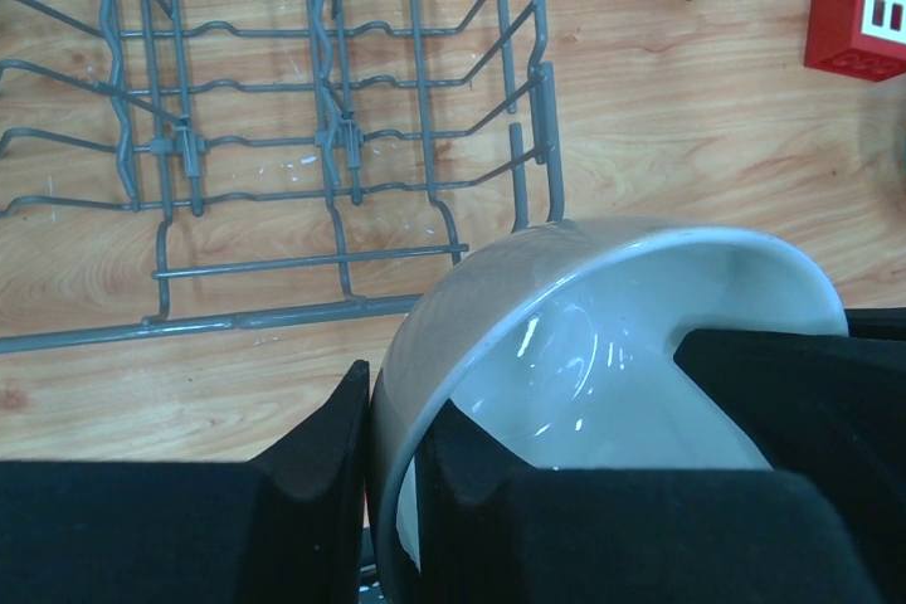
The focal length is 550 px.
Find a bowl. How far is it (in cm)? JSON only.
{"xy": [541, 336], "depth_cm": 15.9}
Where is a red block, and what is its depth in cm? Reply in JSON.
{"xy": [863, 32], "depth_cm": 33.4}
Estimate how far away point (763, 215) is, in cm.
36.1
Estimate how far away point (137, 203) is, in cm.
27.6
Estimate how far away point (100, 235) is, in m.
0.279
